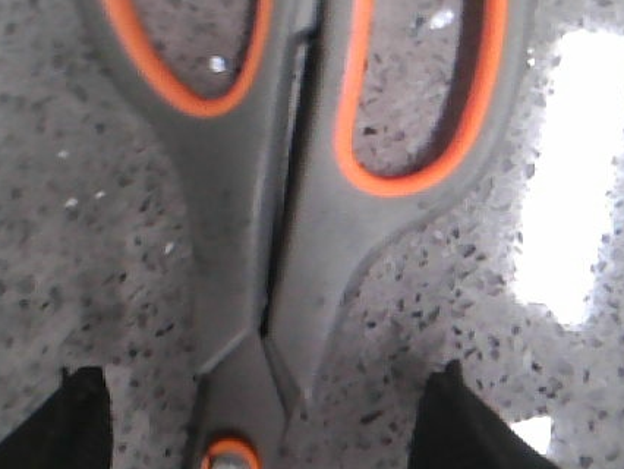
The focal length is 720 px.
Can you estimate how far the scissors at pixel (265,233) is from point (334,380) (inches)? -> 1.2 in
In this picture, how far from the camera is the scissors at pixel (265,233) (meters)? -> 0.122 m
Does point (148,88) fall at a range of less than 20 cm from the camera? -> Yes
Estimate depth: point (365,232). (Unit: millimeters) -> 124 mm
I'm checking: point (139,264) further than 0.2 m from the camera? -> No
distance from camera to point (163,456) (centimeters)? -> 13.6 cm
